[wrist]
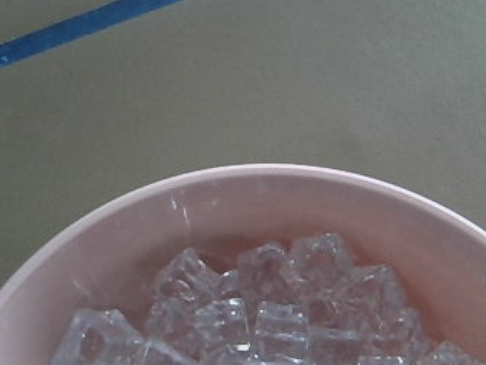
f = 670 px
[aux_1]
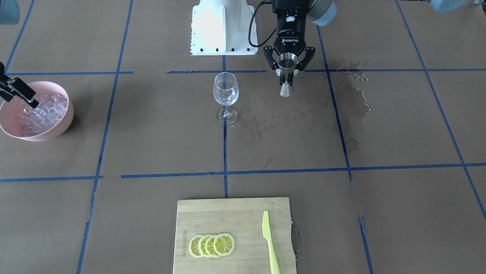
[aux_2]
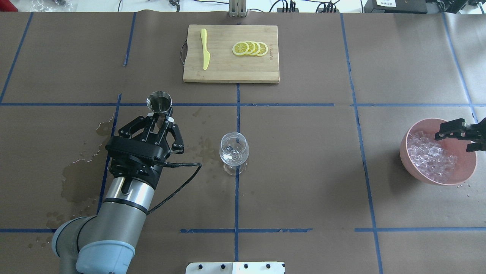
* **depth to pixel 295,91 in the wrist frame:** 29.3 cm
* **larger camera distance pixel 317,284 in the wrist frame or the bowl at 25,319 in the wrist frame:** pixel 317,284 in the wrist frame
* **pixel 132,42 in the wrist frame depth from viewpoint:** 29.9 cm
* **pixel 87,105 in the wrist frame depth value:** 29.7 cm
